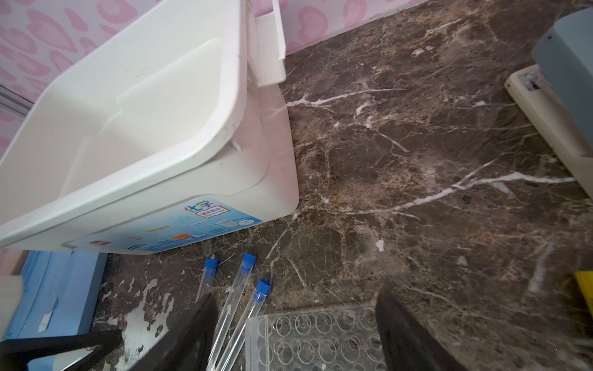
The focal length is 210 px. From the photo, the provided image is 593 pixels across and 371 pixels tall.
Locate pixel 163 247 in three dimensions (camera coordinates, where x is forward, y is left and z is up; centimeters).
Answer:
(29.2, 18.4, -8.1)

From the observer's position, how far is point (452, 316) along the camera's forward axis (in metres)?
0.174

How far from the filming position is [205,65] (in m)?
0.284

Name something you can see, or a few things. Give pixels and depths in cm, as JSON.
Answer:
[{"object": "tubes", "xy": [243, 280], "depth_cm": 25.0}, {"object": "rack", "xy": [314, 337], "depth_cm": 20.3}]

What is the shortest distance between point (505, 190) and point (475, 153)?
4.3cm

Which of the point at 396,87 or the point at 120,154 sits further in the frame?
the point at 120,154

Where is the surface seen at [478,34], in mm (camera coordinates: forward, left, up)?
(263, -234, 181)

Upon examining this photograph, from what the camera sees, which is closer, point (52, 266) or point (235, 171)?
point (235, 171)

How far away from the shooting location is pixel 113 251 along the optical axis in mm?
275

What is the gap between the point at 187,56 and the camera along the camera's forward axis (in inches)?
10.80

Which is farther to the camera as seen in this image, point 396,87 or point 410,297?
point 396,87

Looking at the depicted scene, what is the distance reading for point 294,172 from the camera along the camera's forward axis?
10.52 inches

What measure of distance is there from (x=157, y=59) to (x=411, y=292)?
39.1cm

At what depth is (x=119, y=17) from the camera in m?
0.390

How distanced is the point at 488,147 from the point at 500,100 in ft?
0.186

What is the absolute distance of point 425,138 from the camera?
0.783 feet

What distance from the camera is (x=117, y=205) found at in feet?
0.518

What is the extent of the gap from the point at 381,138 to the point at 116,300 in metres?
0.452
